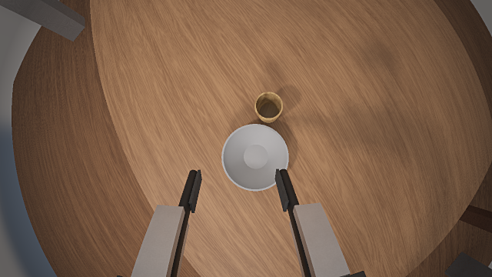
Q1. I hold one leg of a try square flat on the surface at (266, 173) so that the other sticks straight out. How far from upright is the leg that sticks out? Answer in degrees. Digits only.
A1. 40

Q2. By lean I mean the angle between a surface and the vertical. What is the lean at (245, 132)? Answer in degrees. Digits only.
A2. 43

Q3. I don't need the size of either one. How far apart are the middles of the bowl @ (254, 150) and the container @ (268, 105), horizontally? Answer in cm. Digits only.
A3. 6.9

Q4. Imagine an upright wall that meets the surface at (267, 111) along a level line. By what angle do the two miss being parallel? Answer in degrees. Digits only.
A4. 90

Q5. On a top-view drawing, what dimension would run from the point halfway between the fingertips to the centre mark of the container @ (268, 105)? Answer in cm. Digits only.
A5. 7.6

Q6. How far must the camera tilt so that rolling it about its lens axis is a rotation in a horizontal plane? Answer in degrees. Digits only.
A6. 7

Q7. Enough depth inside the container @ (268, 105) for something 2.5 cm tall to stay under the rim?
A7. Yes

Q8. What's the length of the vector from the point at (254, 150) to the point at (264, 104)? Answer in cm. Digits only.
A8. 7.2

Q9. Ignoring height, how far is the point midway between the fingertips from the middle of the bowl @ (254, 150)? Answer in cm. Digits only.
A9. 0.9

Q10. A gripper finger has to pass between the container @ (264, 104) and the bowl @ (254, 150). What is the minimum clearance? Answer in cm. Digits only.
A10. 0.6

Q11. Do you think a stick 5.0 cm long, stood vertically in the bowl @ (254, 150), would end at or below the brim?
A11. No

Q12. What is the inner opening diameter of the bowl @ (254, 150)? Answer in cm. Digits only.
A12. 8.8

